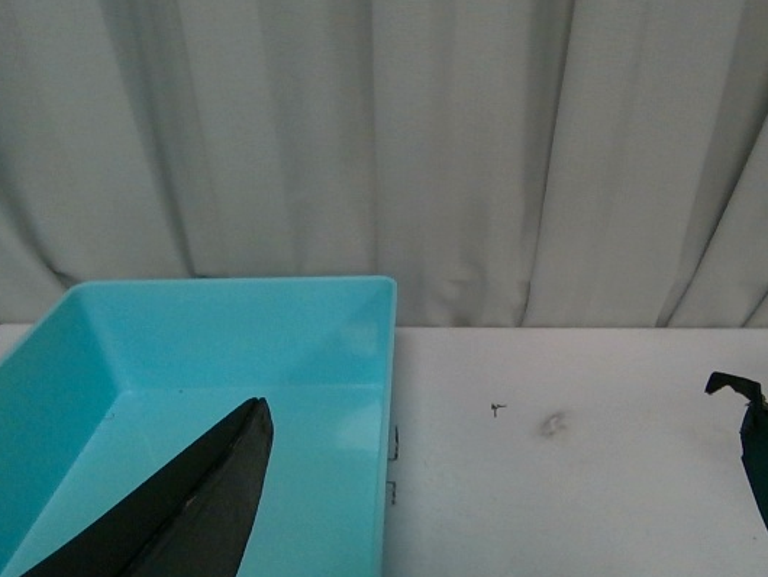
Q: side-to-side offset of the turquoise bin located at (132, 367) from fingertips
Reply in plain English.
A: The lateral offset of the turquoise bin located at (132, 367) from the gripper fingertips is 10.2 in to the left.
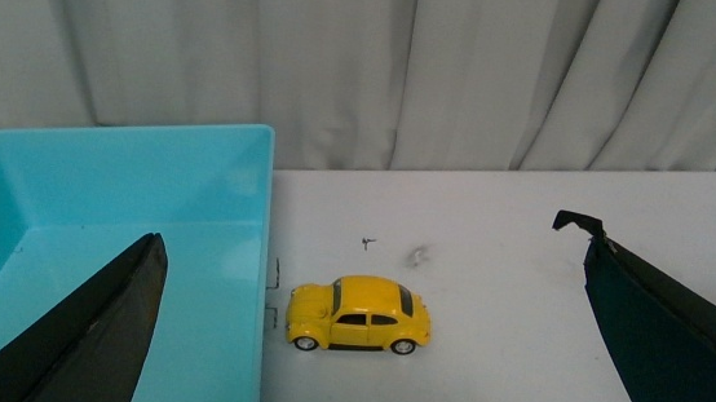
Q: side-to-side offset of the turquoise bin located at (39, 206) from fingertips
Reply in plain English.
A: The lateral offset of the turquoise bin located at (39, 206) from the gripper fingertips is 10.3 in to the left.
